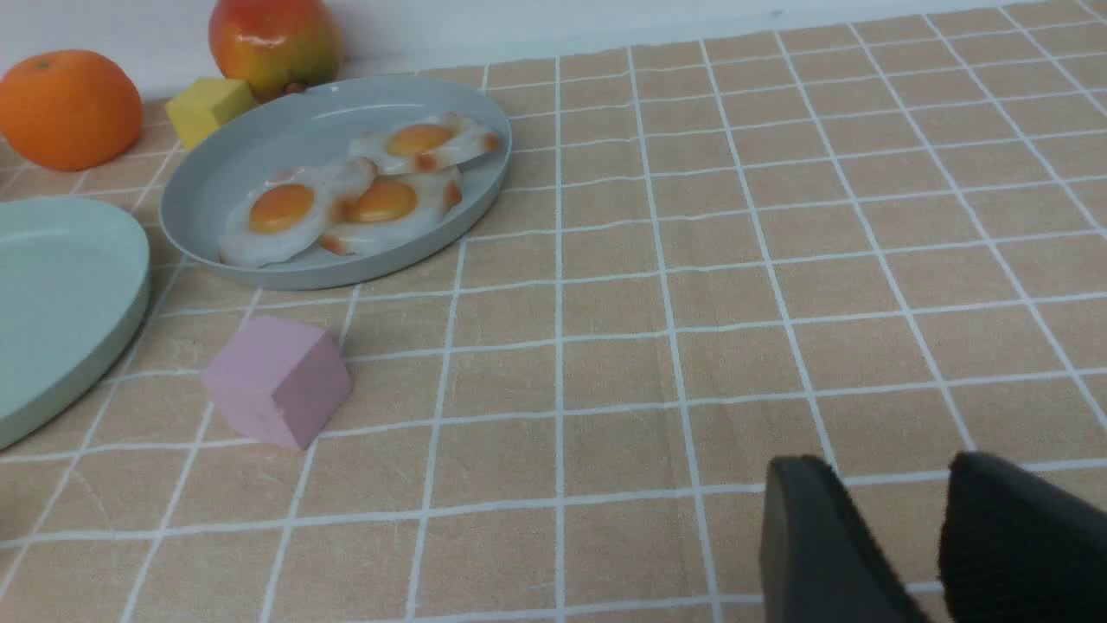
**Question:** the pink cube, width
**Answer:** 4.7 cm

**Question:** Find the distance between the pink cube and the camera.
**Answer:** 28.5 cm

